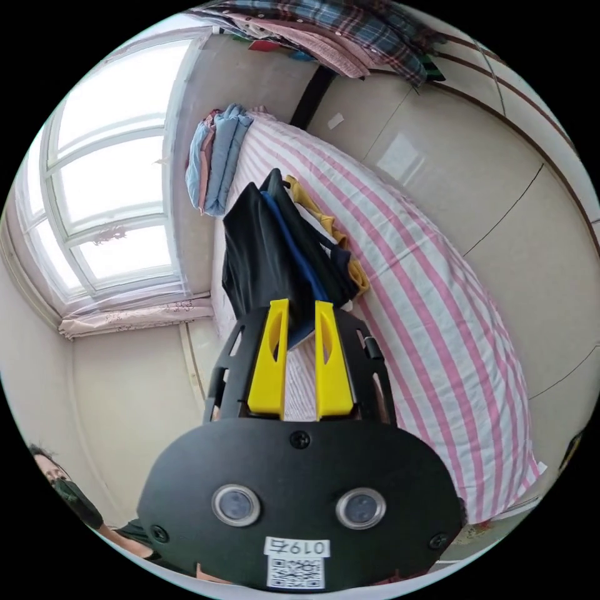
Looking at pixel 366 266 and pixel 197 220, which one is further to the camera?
pixel 197 220

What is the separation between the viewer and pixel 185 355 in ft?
7.34

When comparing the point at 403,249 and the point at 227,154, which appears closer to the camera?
the point at 403,249

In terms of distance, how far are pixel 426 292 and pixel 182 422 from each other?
2927 millimetres

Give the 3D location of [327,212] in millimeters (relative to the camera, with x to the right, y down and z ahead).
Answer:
(54, -195, 342)

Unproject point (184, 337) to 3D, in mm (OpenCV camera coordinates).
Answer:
(-1849, 516, 2342)

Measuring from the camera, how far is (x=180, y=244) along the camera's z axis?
158.0 cm

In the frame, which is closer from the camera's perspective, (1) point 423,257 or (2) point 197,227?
(1) point 423,257

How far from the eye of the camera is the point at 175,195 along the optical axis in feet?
3.64

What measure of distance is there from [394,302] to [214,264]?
1.97 m

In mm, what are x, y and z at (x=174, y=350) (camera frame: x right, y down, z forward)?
(-1972, 700, 2211)

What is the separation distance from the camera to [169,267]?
6.802 feet

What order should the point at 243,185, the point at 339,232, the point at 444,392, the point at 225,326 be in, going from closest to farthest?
the point at 444,392
the point at 339,232
the point at 243,185
the point at 225,326

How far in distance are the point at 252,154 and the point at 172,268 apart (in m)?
2.25

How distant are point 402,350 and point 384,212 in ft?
0.77

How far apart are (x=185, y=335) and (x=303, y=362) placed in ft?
8.39

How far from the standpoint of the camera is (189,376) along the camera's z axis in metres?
2.12

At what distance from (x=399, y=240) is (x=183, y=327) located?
9.877 feet

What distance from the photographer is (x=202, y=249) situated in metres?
1.80

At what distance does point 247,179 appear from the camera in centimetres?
64.6

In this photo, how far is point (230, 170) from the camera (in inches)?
30.48

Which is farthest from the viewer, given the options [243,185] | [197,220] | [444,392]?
[197,220]

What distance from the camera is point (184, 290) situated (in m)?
2.20
